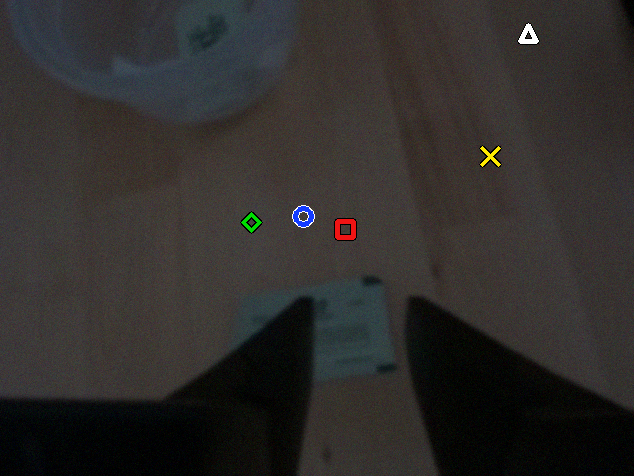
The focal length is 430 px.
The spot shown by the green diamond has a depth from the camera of 170 millimeters.
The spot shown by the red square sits 163 millimeters from the camera.
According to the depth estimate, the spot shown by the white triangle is 171 millimeters from the camera.
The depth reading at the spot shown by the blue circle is 167 millimeters.
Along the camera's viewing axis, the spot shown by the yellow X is 162 millimeters out.
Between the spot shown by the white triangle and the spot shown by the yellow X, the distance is 55 millimeters.
